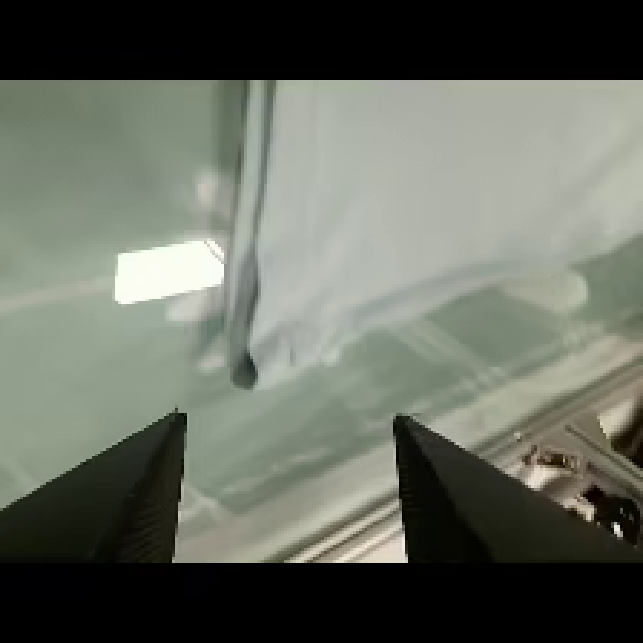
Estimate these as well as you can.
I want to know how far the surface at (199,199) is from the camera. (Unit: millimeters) Roughly 208 millimeters.
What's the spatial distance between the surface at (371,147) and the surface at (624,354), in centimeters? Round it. Looks like 40 centimeters.
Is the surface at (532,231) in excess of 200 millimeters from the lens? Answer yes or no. Yes.
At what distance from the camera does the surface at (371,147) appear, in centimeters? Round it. That's 24 centimeters.
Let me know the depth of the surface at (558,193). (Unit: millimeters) Estimated at 340 millimeters.
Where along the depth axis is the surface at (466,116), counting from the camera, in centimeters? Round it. Approximately 26 centimeters.
